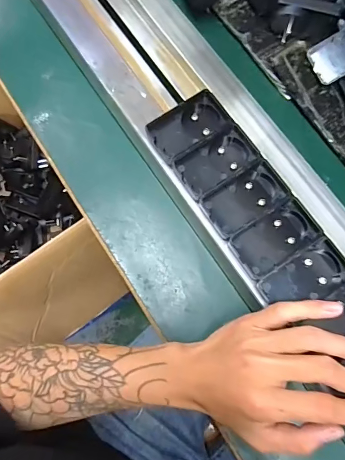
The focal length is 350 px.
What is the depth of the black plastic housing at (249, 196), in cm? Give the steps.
Opposite edges: (211, 221), (277, 177)
Actual size: about 7.0 cm
Size in the image = sqrt((277 - 211)^2 + (221 - 177)^2) = 79 px
Distance from the camera = focal length * actual size / size in the image = 350 * 7.0 / 79 = 31.0 cm
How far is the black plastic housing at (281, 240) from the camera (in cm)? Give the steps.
Opposite edges: (241, 261), (307, 216)
Actual size: about 6.9 cm
Size in the image = sqrt((307 - 241)^2 + (261 - 216)^2) = 80 px
Distance from the camera = focal length * actual size / size in the image = 350 * 6.9 / 80 = 30.2 cm
